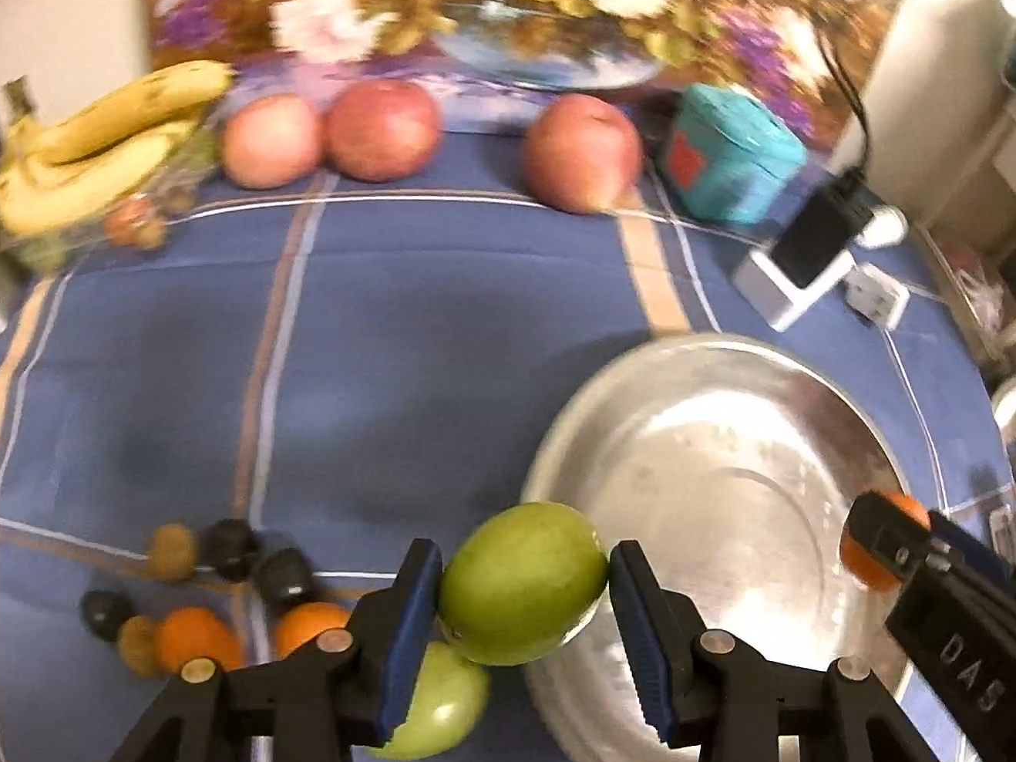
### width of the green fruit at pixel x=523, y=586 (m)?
0.046 m

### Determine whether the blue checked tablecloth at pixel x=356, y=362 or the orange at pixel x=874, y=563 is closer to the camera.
the orange

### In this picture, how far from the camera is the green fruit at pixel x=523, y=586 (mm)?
102 mm

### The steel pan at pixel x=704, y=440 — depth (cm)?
22.8 cm

